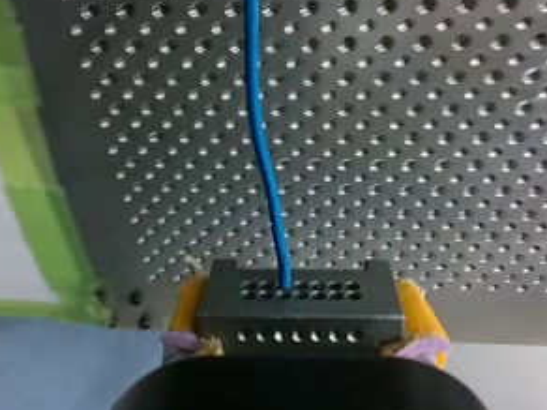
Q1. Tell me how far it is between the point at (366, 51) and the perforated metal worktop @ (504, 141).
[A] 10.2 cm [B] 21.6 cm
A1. A

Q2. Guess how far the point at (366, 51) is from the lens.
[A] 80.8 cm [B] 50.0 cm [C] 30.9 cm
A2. C

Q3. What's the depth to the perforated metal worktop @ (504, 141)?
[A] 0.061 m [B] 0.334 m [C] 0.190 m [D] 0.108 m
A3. B

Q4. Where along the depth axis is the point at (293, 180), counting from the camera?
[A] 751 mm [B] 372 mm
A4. B

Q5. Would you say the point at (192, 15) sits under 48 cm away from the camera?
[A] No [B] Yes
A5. B

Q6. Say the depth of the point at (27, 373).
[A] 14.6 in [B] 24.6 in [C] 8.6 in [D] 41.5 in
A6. B

